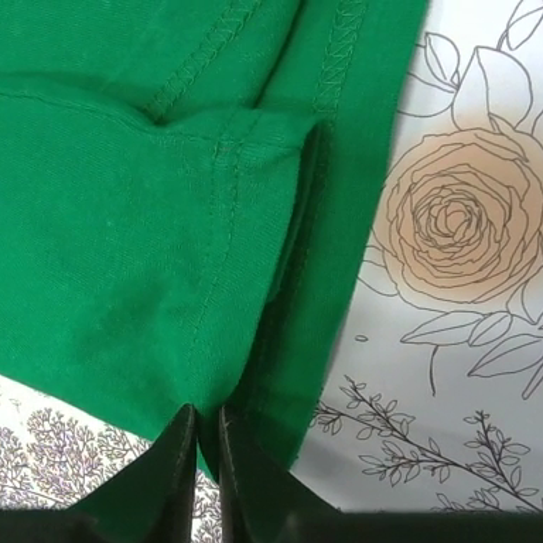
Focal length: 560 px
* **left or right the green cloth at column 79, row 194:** Left.
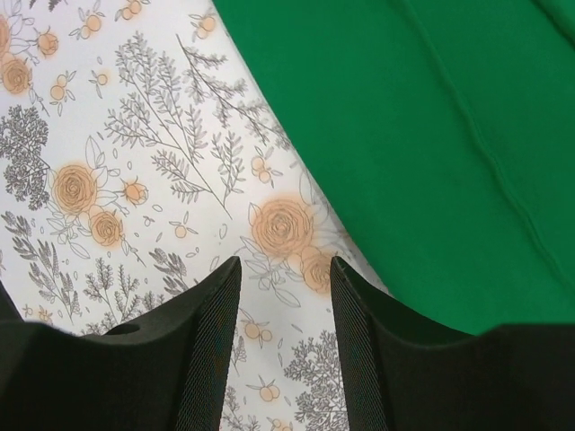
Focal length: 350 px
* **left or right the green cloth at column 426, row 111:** Right.
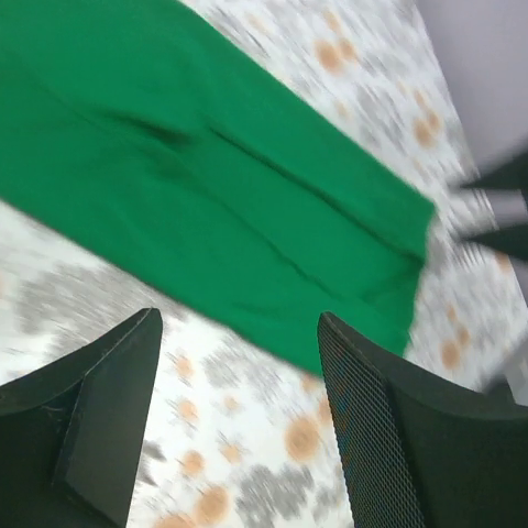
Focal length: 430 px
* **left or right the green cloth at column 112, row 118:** Left.
